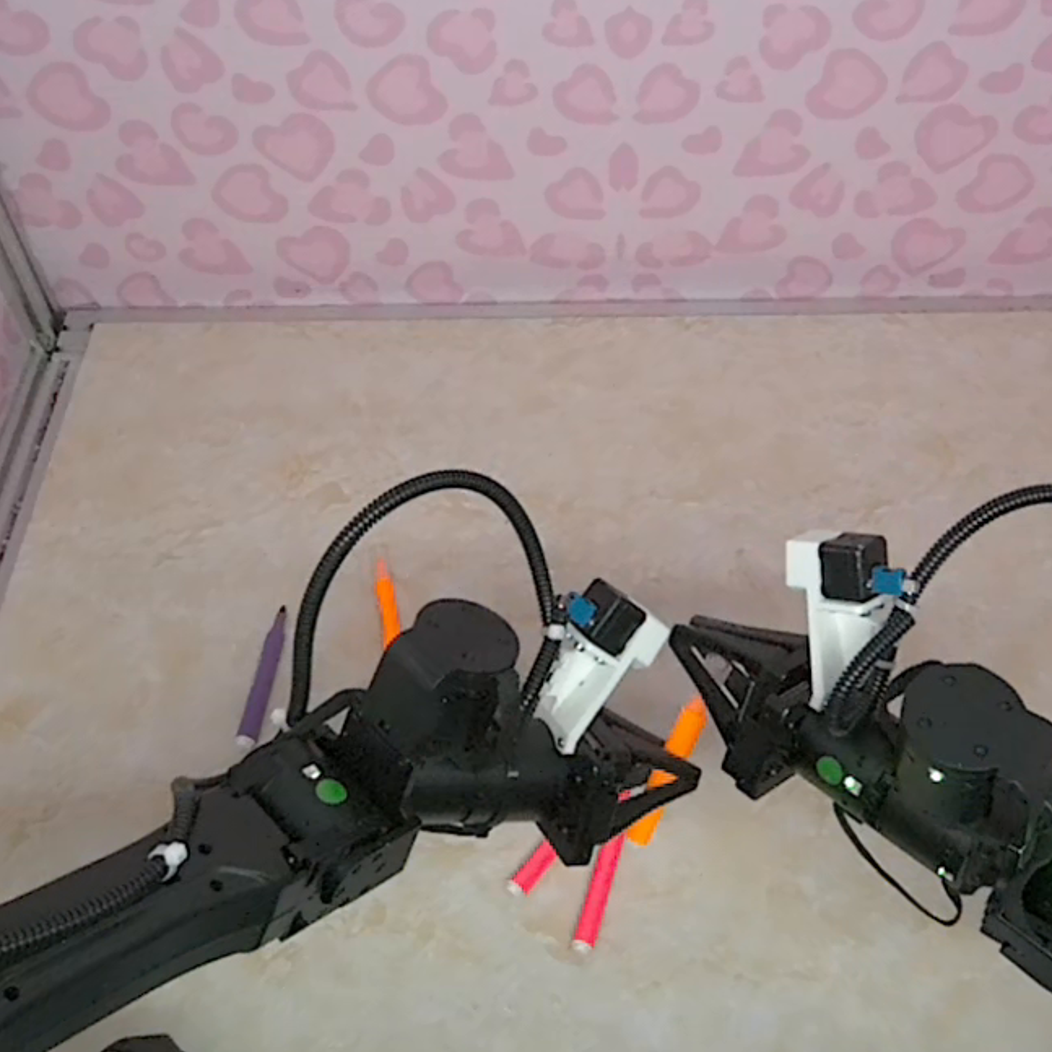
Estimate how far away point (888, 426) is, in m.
1.142
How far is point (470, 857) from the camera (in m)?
0.886
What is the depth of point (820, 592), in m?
0.647
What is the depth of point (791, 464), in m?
1.115
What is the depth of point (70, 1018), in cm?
49.2
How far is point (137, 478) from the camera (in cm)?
112.0
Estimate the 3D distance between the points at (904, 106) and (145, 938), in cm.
90.3
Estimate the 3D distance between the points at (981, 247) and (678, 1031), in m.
0.785
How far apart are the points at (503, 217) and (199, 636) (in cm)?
48.2
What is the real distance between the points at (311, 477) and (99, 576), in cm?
19.7
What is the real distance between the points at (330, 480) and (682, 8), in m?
0.512
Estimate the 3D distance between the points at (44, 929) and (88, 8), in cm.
77.7
